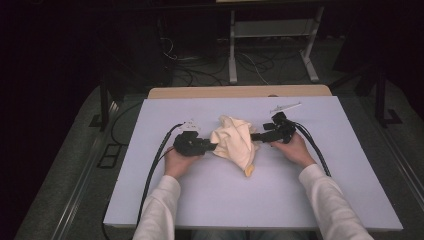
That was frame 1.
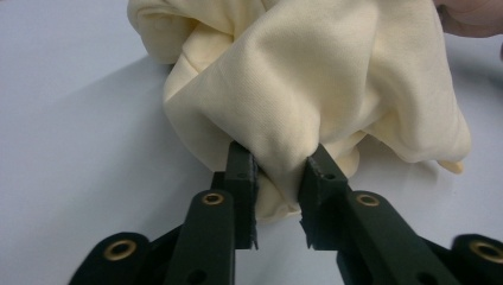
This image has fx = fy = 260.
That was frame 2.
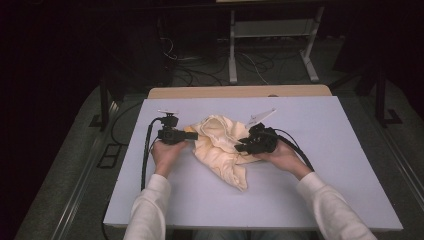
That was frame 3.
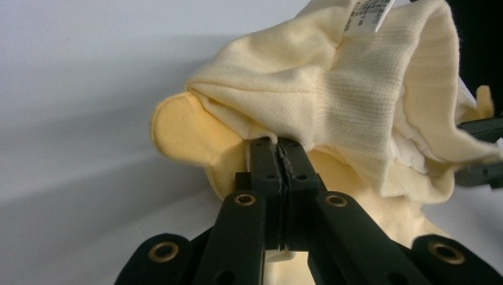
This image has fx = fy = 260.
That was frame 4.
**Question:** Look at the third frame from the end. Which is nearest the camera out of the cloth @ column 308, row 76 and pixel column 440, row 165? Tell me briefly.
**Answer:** The cloth @ column 308, row 76, I think.

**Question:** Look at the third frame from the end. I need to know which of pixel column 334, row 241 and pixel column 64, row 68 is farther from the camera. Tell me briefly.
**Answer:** Pixel column 64, row 68 is more distant.

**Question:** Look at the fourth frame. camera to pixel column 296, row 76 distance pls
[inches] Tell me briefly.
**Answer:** Roughly 4.0 inches.

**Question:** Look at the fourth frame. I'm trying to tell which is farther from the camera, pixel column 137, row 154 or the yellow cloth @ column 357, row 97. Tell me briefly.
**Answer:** pixel column 137, row 154

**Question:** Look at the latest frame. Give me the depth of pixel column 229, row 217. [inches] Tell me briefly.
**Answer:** 2.6 inches from the camera.

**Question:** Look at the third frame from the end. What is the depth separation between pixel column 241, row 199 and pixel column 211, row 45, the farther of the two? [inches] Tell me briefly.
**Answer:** It's 2.4 inches farther away.

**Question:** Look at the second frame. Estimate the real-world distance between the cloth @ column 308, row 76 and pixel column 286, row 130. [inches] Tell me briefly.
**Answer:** Estimated: 0.8 inches.

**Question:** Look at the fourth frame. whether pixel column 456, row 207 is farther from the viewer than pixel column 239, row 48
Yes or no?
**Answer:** Yes.

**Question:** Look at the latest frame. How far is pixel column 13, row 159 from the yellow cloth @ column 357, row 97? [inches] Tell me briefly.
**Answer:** Around 5.6 inches, point to point.

